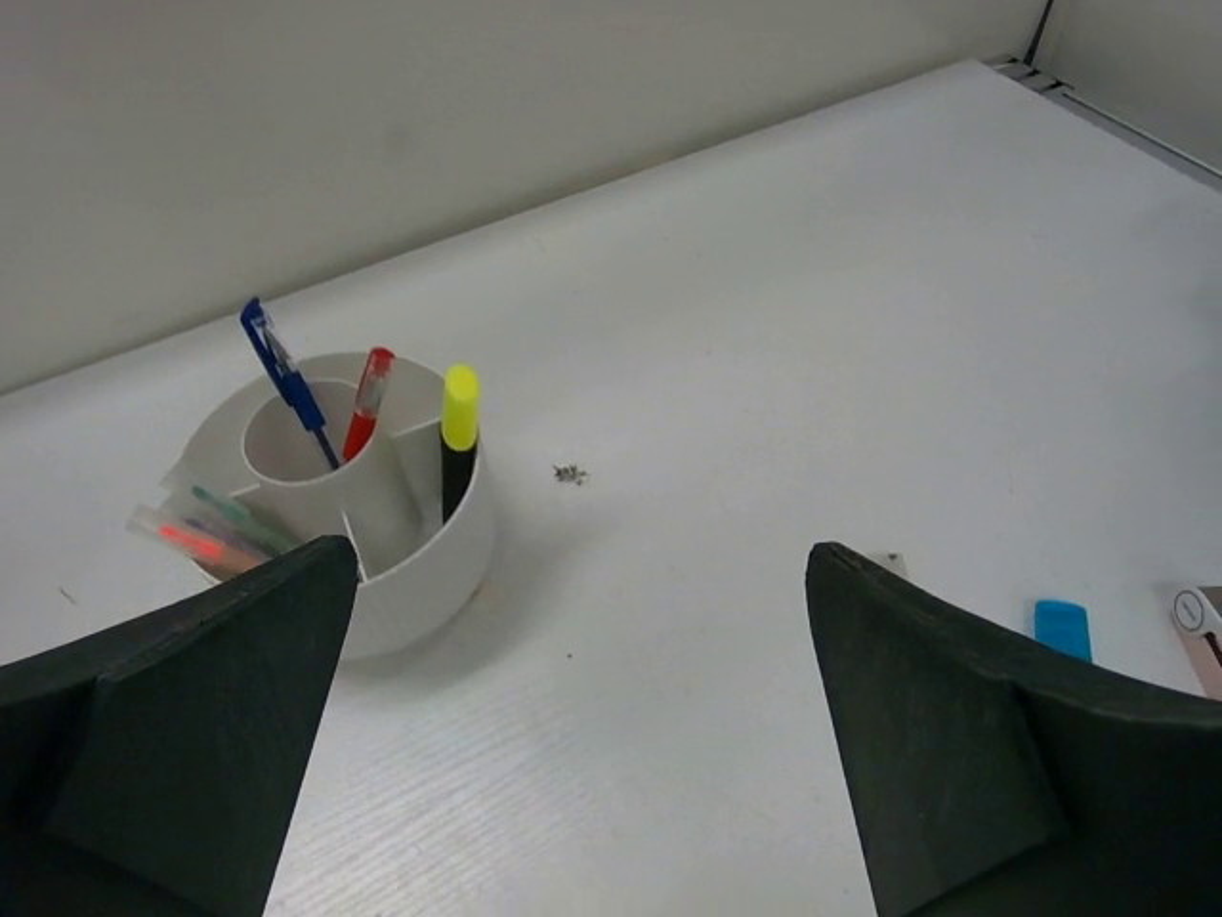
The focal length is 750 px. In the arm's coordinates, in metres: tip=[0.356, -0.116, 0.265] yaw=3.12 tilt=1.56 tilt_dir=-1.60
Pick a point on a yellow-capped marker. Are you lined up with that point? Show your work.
Yellow-capped marker: at (461, 402)
Where the gripper would land if lowered straight down: (606, 844)
Error right in the picture ≈ -0.060 m
Error up in the picture ≈ 0.150 m
Picture right, in the arm's axes = (cos(yaw), sin(yaw)) = (cos(3.12), sin(3.12)) = (-1.000, 0.022)
Picture up, in the arm's axes = (-sin(yaw), cos(yaw)) = (-0.022, -1.000)
Move = error right · picture right + error up · picture up = -0.060 · (-1.000, 0.022) + 0.150 · (-0.022, -1.000) = (0.057, -0.151) m
Target = tip + move = (0.356, -0.116) + (0.057, -0.151) = (0.413, -0.267) m
Length of the move = √(0.057² + (-0.151)²) = 0.161 m
Lined up (within 0.02 m)? 0.161 ≥ 0.02, so no
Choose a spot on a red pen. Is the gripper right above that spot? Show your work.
Red pen: at (371, 390)
Where the gripper would land if lowered straight down: (606, 844)
Error right in the picture ≈ -0.104 m
Error up in the picture ≈ 0.163 m
Picture right, in the arm's axes = (cos(yaw), sin(yaw)) = (cos(3.12), sin(3.12)) = (-1.000, 0.022)
Picture up, in the arm's axes = (-sin(yaw), cos(yaw)) = (-0.022, -1.000)
Move = error right · picture right + error up · picture up = -0.104 · (-1.000, 0.022) + 0.163 · (-0.022, -1.000) = (0.100, -0.165) m
Target = tip + move = (0.356, -0.116) + (0.100, -0.165) = (0.456, -0.281) m
Length of the move = √(0.100² + (-0.165)²) = 0.193 m
Lined up (within 0.02 m)? 0.193 ≥ 0.02, so no
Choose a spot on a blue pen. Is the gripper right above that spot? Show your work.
Blue pen: at (287, 377)
Where the gripper would land if lowered straight down: (606, 844)
Error right in the picture ≈ -0.144 m
Error up in the picture ≈ 0.169 m
Picture right, in the arm's axes = (cos(yaw), sin(yaw)) = (cos(3.12), sin(3.12)) = (-1.000, 0.022)
Picture up, in the arm's axes = (-sin(yaw), cos(yaw)) = (-0.022, -1.000)
Move = error right · picture right + error up · picture up = -0.144 · (-1.000, 0.022) + 0.169 · (-0.022, -1.000) = (0.140, -0.172) m
Target = tip + move = (0.356, -0.116) + (0.140, -0.172) = (0.496, -0.288) m
Length of the move = √(0.140² + (-0.172)²) = 0.222 m
Lined up (within 0.02 m)? 0.222 ≥ 0.02, so no
